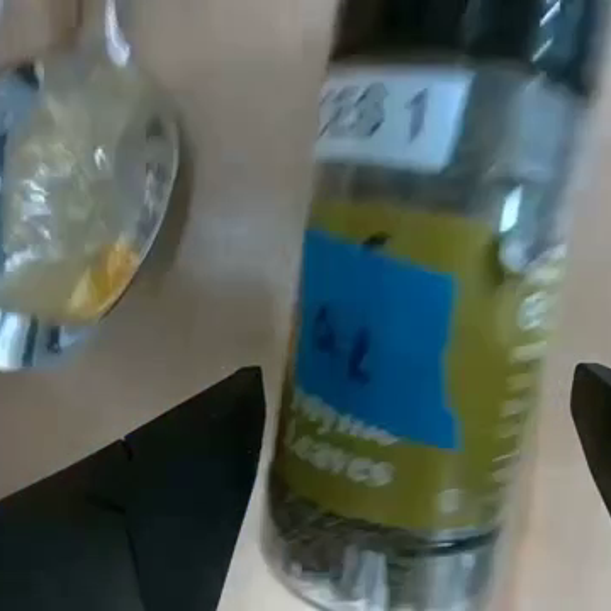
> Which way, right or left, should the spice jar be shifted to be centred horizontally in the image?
left
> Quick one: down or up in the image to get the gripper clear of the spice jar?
down
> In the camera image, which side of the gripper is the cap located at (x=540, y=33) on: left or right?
right
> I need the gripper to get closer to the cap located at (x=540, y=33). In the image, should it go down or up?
up
